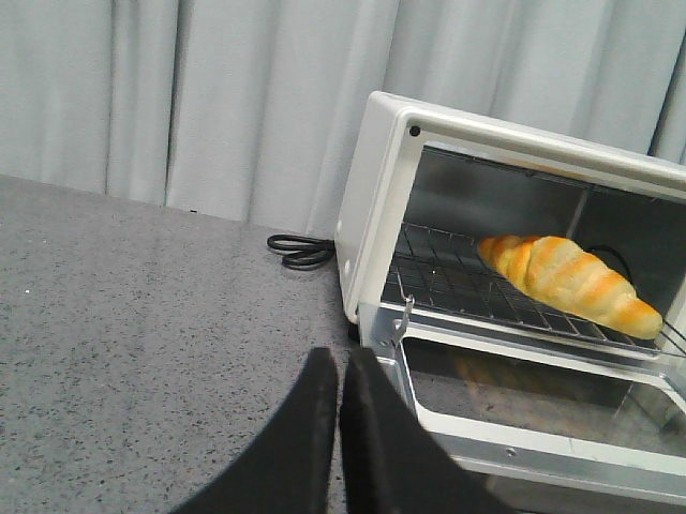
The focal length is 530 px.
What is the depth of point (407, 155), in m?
0.396
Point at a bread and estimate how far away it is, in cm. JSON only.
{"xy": [569, 282], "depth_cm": 41.9}
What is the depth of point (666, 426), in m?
0.435
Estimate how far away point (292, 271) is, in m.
0.574
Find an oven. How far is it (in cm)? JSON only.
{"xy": [375, 202], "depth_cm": 40.3}
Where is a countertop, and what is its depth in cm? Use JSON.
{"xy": [140, 322], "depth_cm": 41.2}
